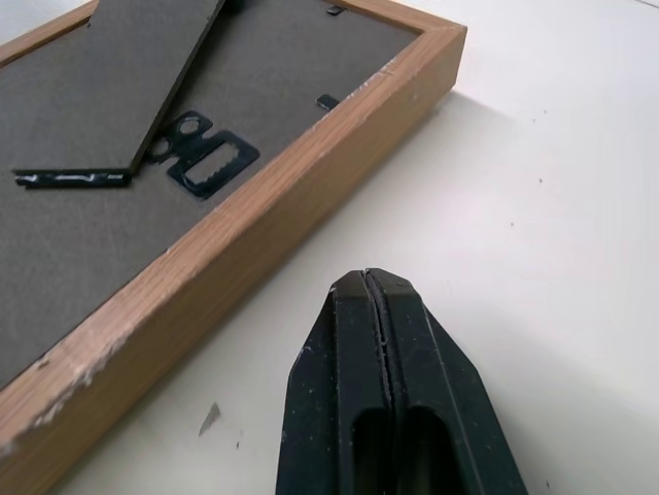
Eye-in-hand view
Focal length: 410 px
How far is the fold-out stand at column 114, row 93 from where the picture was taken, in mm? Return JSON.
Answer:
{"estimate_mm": 132}
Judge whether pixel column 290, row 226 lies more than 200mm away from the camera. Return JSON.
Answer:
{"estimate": false}
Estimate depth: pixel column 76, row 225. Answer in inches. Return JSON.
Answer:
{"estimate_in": 4.4}
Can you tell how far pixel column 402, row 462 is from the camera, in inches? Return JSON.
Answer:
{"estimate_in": 2.3}
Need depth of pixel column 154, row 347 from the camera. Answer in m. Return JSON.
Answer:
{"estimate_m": 0.092}
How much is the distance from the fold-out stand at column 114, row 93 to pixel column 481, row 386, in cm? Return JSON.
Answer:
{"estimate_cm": 13.6}
